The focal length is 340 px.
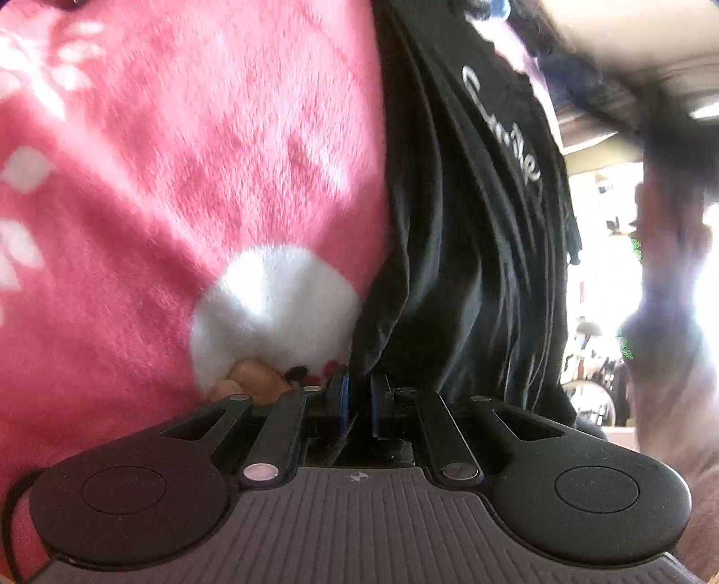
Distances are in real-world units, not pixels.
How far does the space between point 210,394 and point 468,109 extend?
0.262 metres

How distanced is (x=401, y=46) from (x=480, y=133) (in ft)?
0.335

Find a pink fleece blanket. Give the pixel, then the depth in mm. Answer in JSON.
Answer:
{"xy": [180, 157], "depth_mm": 90}

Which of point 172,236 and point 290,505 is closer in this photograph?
point 290,505

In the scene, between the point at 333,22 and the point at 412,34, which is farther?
the point at 412,34

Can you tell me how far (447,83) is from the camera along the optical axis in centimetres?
21.2

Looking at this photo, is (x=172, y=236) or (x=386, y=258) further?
(x=386, y=258)

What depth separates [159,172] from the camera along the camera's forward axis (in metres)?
0.086

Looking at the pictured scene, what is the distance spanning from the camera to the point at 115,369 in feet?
0.247

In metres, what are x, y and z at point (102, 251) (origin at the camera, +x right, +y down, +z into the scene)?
(-0.071, -0.015, 0.073)

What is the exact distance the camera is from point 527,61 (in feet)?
1.800

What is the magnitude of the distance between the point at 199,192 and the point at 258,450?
0.079m

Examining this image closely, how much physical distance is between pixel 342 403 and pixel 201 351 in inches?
1.80

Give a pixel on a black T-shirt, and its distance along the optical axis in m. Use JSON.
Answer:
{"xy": [472, 252], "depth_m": 0.192}

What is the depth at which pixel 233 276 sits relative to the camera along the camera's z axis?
0.103 meters

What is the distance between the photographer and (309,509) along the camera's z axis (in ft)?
0.175

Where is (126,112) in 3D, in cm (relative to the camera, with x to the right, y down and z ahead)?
(-7.5, -6.2, 7.5)

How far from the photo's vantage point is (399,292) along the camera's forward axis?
146 mm

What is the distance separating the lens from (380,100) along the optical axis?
161 mm
